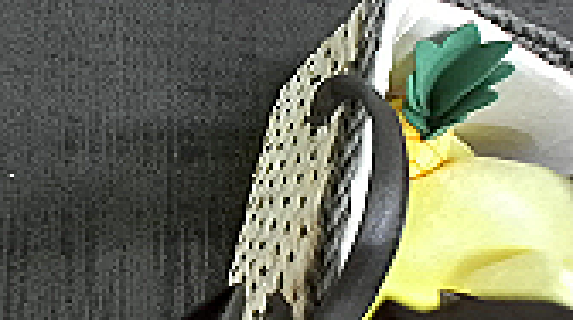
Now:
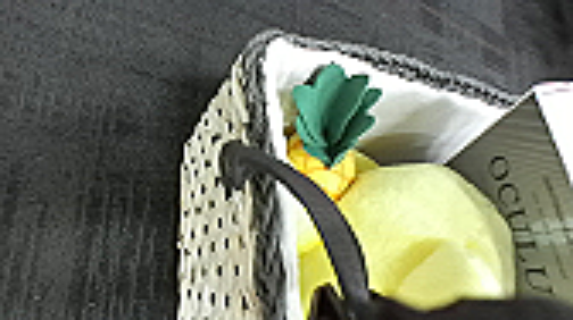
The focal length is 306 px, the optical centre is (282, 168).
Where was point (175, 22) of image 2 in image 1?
[224, 25]
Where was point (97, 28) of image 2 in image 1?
[147, 51]
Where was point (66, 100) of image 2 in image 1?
[128, 134]
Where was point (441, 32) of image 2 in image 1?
out of view
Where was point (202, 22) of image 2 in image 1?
[253, 18]
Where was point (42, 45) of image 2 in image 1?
[98, 81]
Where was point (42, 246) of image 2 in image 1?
[127, 292]
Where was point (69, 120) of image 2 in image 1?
[134, 155]
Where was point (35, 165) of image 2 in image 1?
[109, 207]
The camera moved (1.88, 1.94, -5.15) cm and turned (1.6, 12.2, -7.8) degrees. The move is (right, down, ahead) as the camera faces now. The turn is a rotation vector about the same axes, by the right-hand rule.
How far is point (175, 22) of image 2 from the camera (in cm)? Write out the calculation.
Match in image 1: (224, 25)
Lens distortion: small
Without the rotation = (224, 25) rotated by (-1.6, -12.2, 7.8) degrees = (175, 16)
Parallax in y = 16 - 22 = -6 px, too small to triangulate
Depth by eye: about 36.0 cm
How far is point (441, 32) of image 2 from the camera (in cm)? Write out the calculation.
Match in image 1: out of view, so can't triangulate
Depth by eye: about 66.1 cm
